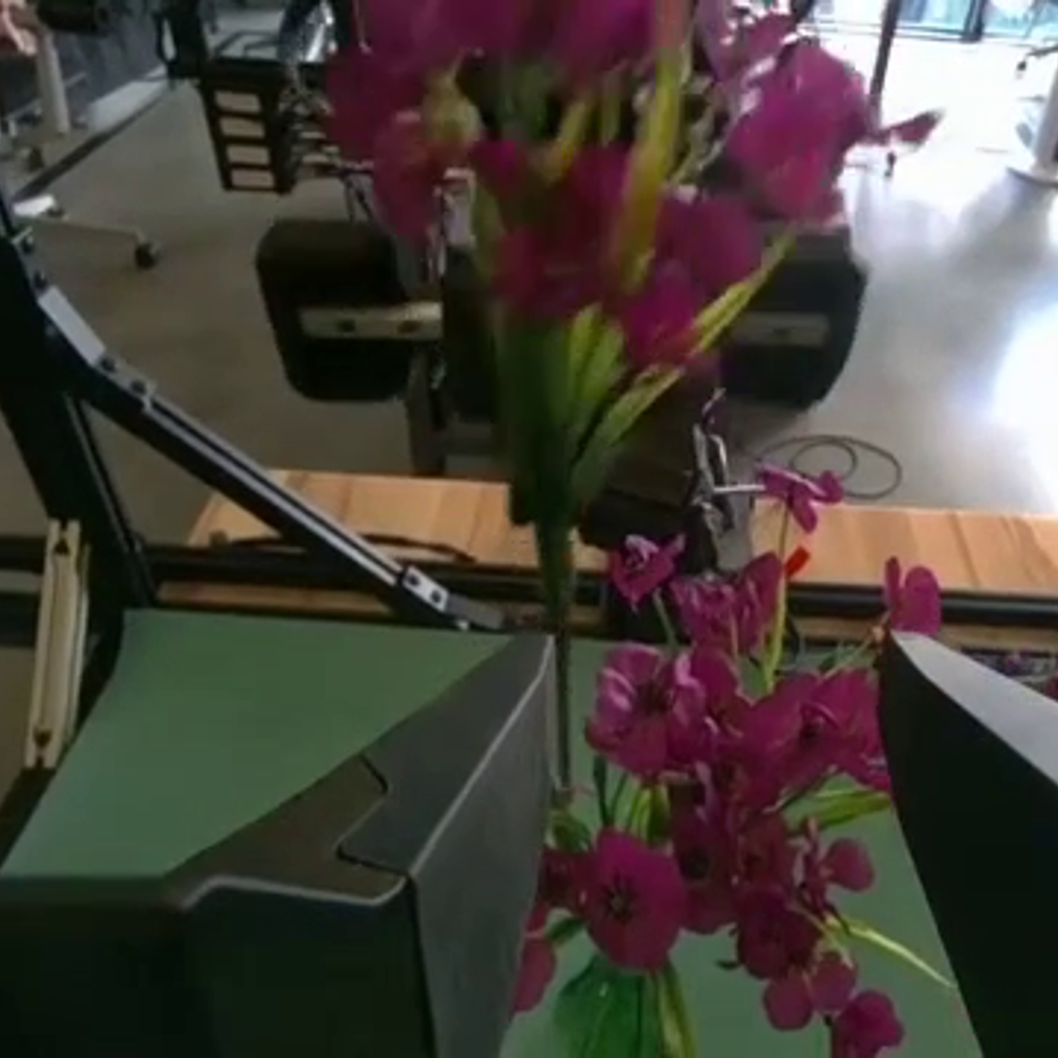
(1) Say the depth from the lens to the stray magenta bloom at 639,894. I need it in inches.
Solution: 9.5 inches
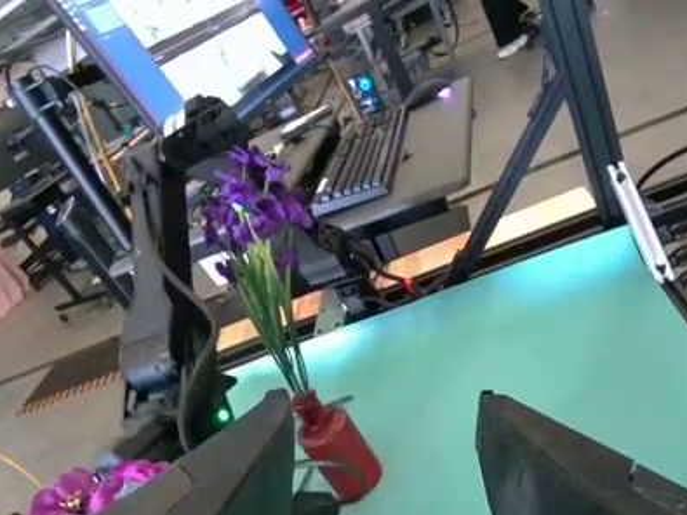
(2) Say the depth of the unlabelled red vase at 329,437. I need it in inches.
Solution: 21.9 inches
